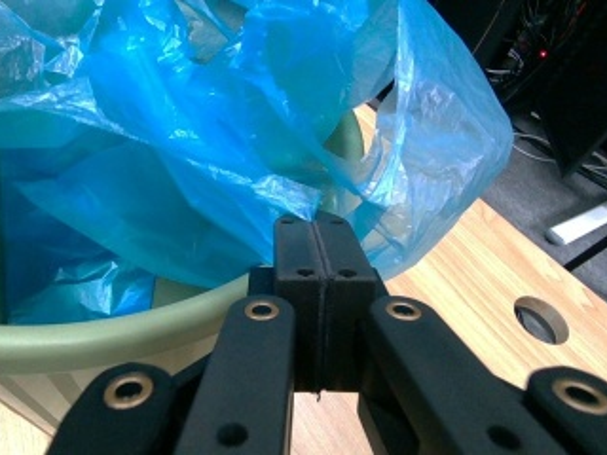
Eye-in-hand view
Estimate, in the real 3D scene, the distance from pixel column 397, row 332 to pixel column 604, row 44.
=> 197.3 centimetres
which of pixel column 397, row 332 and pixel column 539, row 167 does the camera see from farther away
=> pixel column 539, row 167
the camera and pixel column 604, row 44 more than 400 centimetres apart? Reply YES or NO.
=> NO
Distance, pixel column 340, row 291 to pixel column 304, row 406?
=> 24.2 centimetres
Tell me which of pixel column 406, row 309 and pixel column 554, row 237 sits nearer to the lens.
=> pixel column 406, row 309
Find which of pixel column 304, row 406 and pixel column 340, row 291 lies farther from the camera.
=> pixel column 304, row 406
